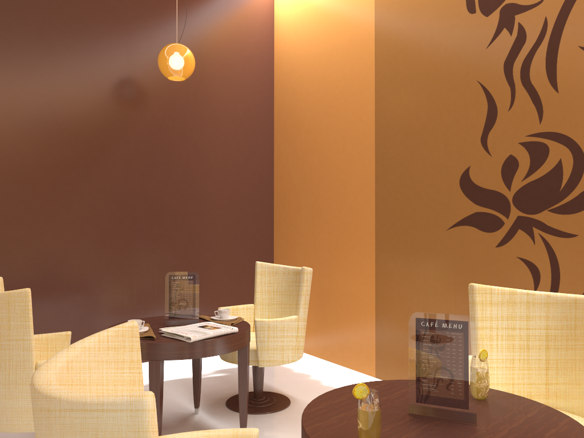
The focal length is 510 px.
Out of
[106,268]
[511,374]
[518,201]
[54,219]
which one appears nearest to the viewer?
[511,374]

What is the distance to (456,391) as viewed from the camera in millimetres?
1604

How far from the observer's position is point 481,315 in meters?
2.46

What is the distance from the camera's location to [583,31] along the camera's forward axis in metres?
2.73

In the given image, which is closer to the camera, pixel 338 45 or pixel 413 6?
pixel 413 6

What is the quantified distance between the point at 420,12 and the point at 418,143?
950 millimetres

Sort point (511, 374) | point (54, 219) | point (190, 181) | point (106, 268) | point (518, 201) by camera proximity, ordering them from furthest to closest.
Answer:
point (190, 181)
point (106, 268)
point (54, 219)
point (518, 201)
point (511, 374)

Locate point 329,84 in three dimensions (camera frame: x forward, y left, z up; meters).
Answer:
(4.55, -0.34, 1.21)

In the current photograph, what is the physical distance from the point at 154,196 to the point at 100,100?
93cm

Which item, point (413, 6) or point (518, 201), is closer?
point (518, 201)

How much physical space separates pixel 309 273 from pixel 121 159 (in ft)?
6.54

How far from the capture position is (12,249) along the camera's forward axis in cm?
382

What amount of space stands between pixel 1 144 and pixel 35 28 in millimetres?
952

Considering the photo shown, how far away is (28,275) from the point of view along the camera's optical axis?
3890 millimetres

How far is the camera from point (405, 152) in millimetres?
3776

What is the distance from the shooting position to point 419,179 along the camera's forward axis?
12.0ft

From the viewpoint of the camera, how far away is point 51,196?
4008 millimetres

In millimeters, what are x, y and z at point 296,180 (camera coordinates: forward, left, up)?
(4962, -42, 378)

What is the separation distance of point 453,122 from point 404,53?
2.44 ft

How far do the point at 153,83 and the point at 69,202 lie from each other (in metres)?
1.31

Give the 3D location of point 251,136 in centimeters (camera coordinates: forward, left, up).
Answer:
(516, 41, 84)

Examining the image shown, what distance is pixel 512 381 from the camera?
2417mm

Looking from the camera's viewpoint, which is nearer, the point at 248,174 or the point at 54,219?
the point at 54,219
